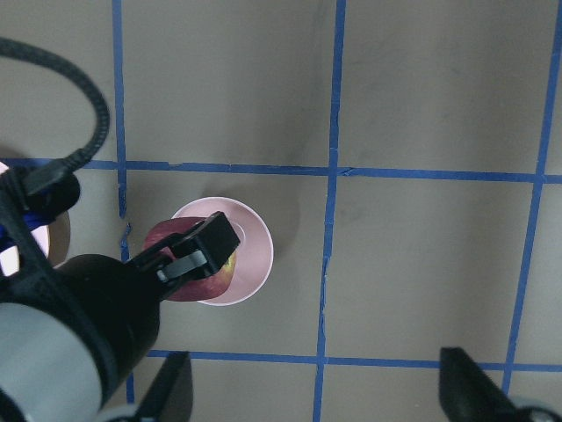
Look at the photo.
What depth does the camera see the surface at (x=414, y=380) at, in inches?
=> 20.3 inches
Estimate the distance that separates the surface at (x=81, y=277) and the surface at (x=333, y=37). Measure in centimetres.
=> 35.8 centimetres
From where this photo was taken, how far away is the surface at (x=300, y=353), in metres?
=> 0.512 metres
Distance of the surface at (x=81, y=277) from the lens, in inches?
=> 8.3 inches
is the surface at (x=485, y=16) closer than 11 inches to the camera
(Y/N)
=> N
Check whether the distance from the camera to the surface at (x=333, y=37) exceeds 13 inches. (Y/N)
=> Y
